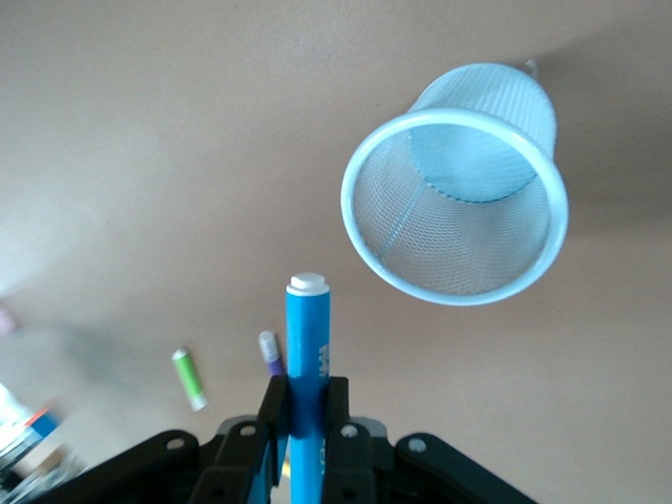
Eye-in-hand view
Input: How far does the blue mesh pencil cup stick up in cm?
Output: 9.7
